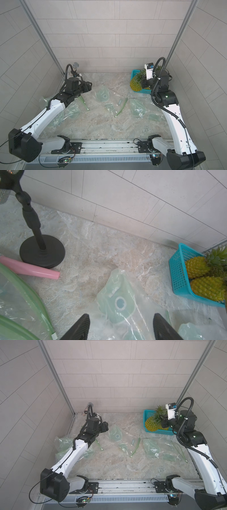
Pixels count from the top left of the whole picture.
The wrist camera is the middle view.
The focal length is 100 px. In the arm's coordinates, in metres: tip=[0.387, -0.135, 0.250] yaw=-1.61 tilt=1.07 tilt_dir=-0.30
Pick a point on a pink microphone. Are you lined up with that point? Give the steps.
Pink microphone: pixel (29, 269)
Going straight down, the gripper lands at: (87, 321)
Gap right in the picture ≈ -0.170 m
Gap up in the picture ≈ 0.110 m
Picture right, in the arm's axes = (cos(yaw), sin(yaw)) = (cos(-1.61), sin(-1.61)) = (-0.039, -0.999)
Picture up, in the arm's axes = (-sin(yaw), cos(yaw)) = (0.999, -0.039)
Move = gap right × picture right + gap up × picture up = -0.170 × (-0.039, -0.999) + 0.110 × (0.999, -0.039) = (0.117, 0.166) m
Target = tip + move = (0.387, -0.135) + (0.117, 0.166) = (0.504, 0.031) m
Length of the move = √(0.117² + 0.166²) = 0.203 m
Lined up (within 0.02 m)? 0.203 ≥ 0.02, so no
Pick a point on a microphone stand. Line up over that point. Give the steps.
Microphone stand: pixel (42, 251)
Going straight down, the gripper lands at: (87, 321)
Gap right in the picture ≈ -0.163 m
Gap up in the picture ≈ 0.170 m
Picture right, in the arm's axes = (cos(yaw), sin(yaw)) = (cos(-1.61), sin(-1.61)) = (-0.039, -0.999)
Picture up, in the arm's axes = (-sin(yaw), cos(yaw)) = (0.999, -0.039)
Move = gap right × picture right + gap up × picture up = -0.163 × (-0.039, -0.999) + 0.170 × (0.999, -0.039) = (0.176, 0.156) m
Target = tip + move = (0.387, -0.135) + (0.176, 0.156) = (0.563, 0.021) m
Length of the move = √(0.176² + 0.156²) = 0.235 m
Lined up to begin with (within 0.02 m)? 0.235 ≥ 0.02, so no
